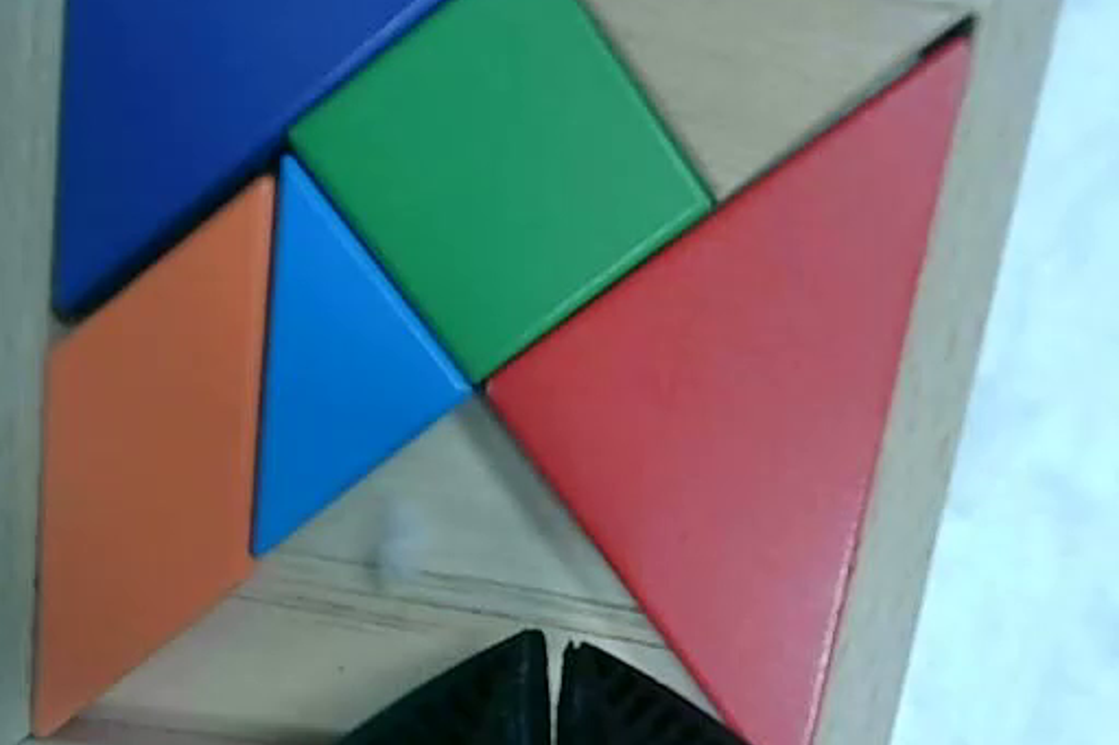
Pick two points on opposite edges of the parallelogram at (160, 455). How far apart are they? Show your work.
Actual span ~ 2.7 cm
Edge pixels: (44, 448), (256, 461)
Span in pixels = sqrt((256 - 44)**2 + (461 - 448)**2) = 212 px
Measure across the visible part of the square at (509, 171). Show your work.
Actual span ~ 3.8 cm
Edge pixels: (407, 35), (600, 292)
Span in pixels = sqrt((600 - 407)**2 + (292 - 35)**2) = 321 px
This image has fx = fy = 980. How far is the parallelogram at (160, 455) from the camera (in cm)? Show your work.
Distance = focal length * actual span / span in pixels = 980 * 2.7 / 212 = 12.5 cm
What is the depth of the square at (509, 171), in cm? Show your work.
Distance = focal length * actual span / span in pixels = 980 * 3.8 / 321 = 11.6 cm
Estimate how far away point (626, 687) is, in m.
0.122
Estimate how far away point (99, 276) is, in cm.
12.4
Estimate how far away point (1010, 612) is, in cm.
14.0
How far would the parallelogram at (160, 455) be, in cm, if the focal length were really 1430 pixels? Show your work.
Distance = focal length * actual span / span in pixels = 1430 * 2.7 / 212 = 18.2 cm
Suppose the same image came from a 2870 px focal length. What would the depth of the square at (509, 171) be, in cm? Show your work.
Distance = focal length * actual span / span in pixels = 2870 * 3.8 / 321 = 34.0 cm
